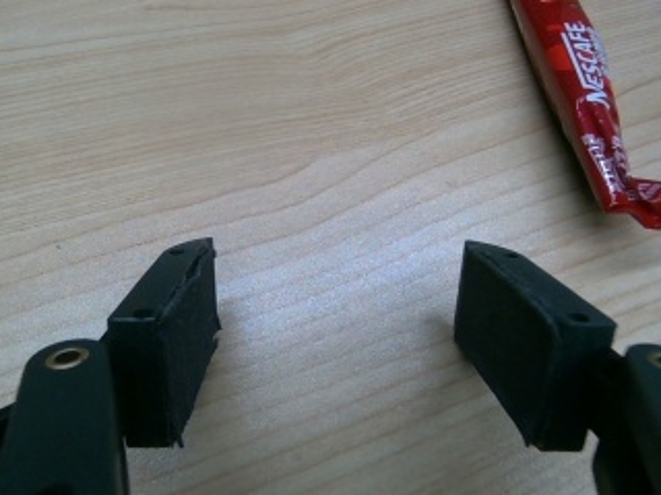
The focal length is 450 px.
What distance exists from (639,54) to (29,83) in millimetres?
215

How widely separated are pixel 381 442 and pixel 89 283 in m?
0.080

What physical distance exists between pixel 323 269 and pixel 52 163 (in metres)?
0.087

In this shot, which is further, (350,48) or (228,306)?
(350,48)

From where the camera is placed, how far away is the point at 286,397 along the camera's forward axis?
0.327 ft

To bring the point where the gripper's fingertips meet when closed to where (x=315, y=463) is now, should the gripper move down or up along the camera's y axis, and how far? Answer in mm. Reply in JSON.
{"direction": "down", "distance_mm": 38}

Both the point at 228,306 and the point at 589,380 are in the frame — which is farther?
the point at 228,306

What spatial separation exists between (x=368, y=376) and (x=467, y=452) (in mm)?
26

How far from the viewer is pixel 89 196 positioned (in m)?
0.122

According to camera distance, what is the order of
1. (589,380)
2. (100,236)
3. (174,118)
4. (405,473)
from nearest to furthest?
(589,380) < (405,473) < (100,236) < (174,118)

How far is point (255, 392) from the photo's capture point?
99 millimetres

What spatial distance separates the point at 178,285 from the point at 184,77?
0.340ft

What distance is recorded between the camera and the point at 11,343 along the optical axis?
10.0 centimetres

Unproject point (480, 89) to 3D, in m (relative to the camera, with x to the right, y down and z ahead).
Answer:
(0.050, -0.053, 0.155)

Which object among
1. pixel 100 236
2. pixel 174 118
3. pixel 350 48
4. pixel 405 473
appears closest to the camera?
pixel 405 473

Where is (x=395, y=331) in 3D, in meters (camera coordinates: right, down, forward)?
(0.015, 0.020, 0.110)

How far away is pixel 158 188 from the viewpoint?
125 mm

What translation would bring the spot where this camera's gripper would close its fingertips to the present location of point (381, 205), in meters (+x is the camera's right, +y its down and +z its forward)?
(0.014, -0.020, 0.014)

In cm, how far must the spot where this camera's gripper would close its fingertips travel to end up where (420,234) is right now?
2.8

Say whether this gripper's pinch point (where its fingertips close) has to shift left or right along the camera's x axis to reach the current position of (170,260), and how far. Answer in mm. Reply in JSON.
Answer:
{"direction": "left", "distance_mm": 30}

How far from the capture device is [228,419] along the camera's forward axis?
96 mm

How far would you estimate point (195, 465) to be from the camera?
91mm

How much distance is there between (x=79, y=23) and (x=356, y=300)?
0.148 m

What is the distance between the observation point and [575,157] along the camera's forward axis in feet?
0.467

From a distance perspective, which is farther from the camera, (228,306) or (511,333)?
(228,306)

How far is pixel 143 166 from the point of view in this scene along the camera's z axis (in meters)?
0.129

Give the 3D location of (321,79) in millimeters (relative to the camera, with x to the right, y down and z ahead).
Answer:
(-3, -57, 153)
